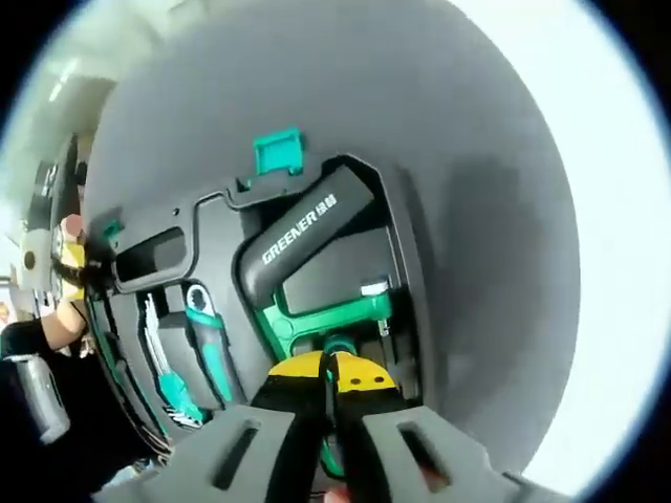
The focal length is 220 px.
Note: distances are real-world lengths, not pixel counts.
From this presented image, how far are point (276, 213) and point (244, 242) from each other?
0.075 ft

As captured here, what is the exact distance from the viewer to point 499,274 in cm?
10.8

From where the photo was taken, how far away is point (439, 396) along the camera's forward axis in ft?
0.353

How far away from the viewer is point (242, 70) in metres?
0.129

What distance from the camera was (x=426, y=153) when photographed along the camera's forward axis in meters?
0.112

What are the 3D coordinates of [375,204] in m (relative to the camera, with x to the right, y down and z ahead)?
(0.021, -0.023, 0.109)

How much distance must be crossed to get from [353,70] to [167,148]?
0.156m

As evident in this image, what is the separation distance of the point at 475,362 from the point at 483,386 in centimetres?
2.7

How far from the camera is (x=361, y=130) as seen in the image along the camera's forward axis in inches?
4.47

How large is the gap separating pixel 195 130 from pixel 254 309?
0.138 meters

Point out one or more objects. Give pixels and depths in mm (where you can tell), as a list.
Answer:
- green-handled wrench [209, 335]
- open black toolbox [413, 263]: 106 mm
- green latch [278, 152]: 114 mm

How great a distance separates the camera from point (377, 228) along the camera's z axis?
112 millimetres

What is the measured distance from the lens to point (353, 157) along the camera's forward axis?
0.359 feet

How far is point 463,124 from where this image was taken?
0.113 metres

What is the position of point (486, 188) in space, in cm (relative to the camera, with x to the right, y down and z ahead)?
(9.6, -3.9, 11.1)
